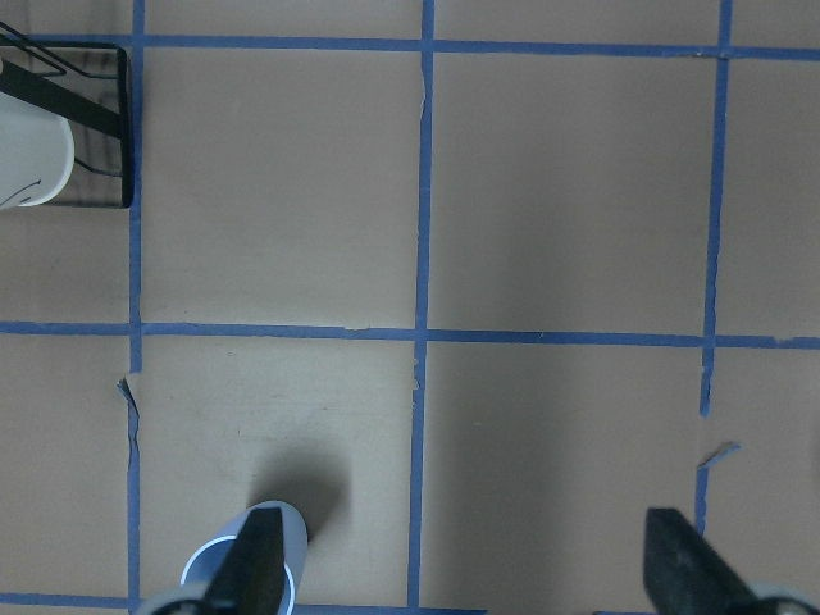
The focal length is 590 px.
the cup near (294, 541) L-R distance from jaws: left by 10.6 cm
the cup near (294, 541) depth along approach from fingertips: 27.6 cm
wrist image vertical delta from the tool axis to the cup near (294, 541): down by 15.1 cm
